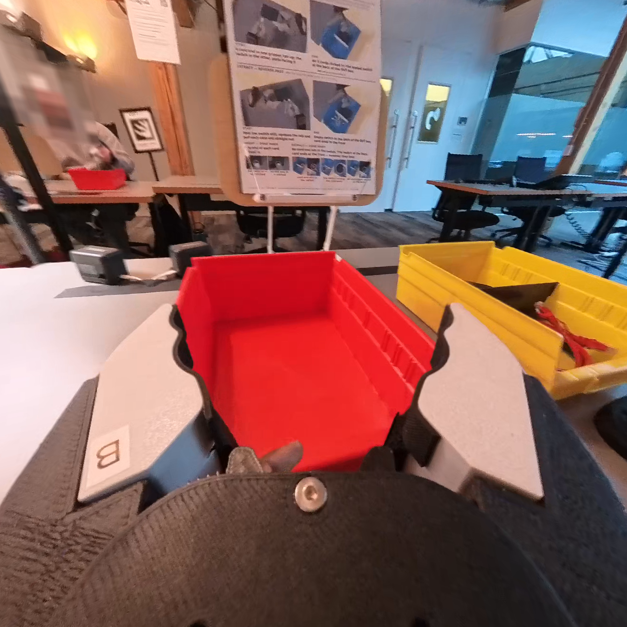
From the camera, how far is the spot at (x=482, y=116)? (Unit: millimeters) around 4675 mm
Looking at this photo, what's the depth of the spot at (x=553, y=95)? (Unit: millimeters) around 4231 mm
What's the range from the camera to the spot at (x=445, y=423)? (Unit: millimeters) around 66 mm
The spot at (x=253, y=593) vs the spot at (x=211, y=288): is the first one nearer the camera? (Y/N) Y
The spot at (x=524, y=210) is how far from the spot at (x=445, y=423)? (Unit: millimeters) around 3867 mm
